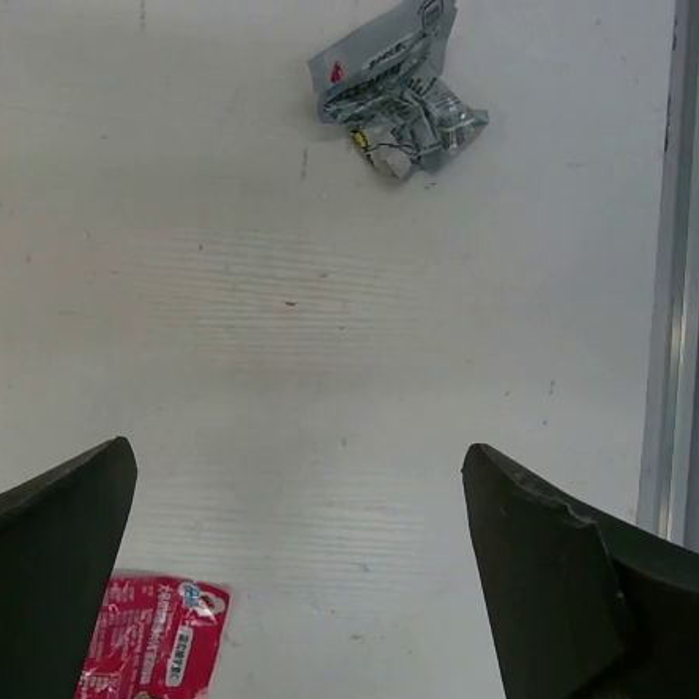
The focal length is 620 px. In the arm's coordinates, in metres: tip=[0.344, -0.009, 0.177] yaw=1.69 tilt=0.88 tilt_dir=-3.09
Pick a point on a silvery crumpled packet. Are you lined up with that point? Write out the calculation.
Silvery crumpled packet: pixel (395, 98)
Where the gripper would land, going straight down: (286, 417)
Gap right in the image ≈ 0.048 m
Gap up in the image ≈ 0.150 m
Image right, in the arm's axes = (cos(yaw), sin(yaw)) = (cos(1.69), sin(1.69)) = (-0.119, 0.993)
Image up, in the arm's axes = (-sin(yaw), cos(yaw)) = (-0.993, -0.119)
Move = gap right × image right + gap up × image up = 0.048 × (-0.119, 0.993) + 0.150 × (-0.993, -0.119) = (-0.155, 0.030) m
Target = tip + move = (0.344, -0.009) + (-0.155, 0.030) = (0.189, 0.021) m
Distance to move = √((-0.155)² + 0.030²) = 0.158 m
Lined up (within 0.02 m)? 0.158 ≥ 0.02, so no
